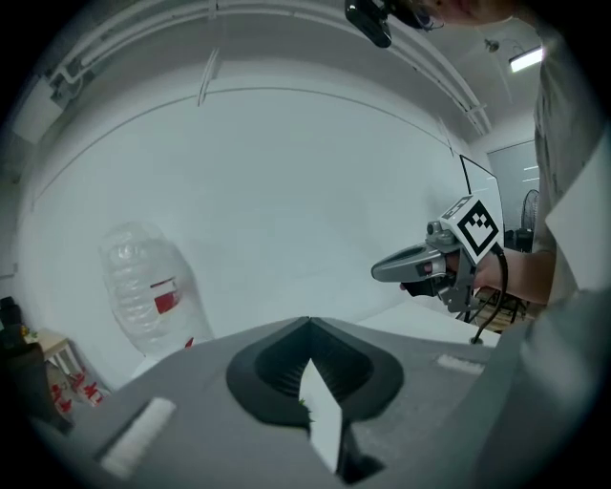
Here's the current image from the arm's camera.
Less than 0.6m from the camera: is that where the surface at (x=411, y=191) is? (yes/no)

No

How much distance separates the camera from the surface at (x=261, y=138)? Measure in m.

0.580

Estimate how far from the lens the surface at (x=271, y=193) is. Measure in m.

0.605

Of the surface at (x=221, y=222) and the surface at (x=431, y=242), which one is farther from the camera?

surface at (x=221, y=222)

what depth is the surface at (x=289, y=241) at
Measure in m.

0.631

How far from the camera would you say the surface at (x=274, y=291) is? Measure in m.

0.617

